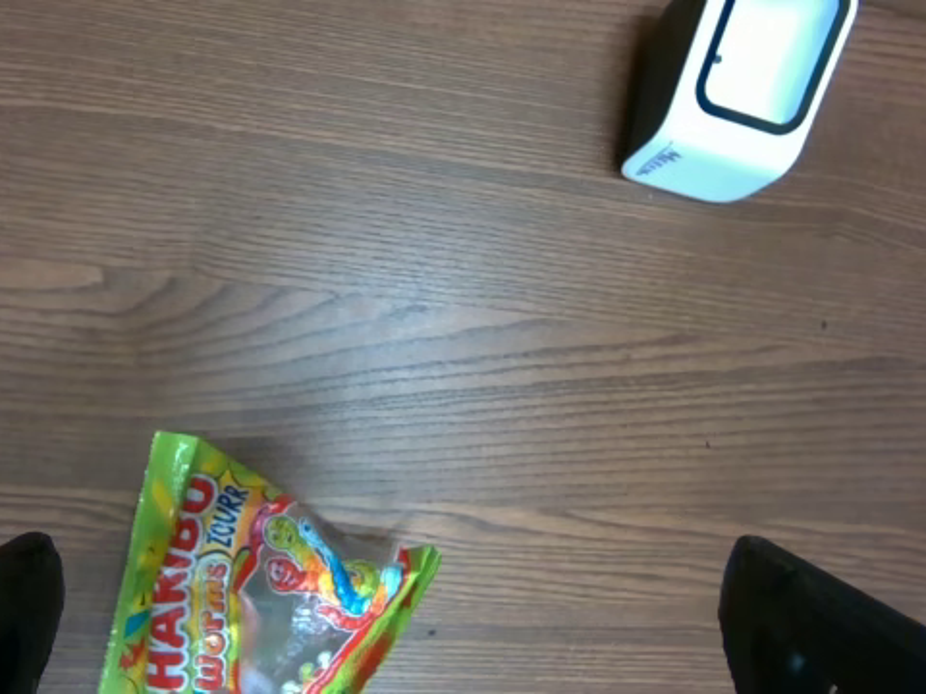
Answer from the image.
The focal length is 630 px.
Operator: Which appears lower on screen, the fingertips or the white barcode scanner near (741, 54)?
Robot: the fingertips
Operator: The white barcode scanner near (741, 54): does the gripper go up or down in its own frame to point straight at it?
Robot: up
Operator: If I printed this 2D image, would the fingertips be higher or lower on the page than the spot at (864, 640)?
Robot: higher
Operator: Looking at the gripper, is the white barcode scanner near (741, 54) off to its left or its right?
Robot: right
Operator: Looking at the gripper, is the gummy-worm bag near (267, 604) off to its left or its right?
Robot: left
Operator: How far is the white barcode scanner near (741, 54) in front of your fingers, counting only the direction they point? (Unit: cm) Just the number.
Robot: 31.0
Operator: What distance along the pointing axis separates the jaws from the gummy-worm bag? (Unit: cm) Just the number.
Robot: 16.0
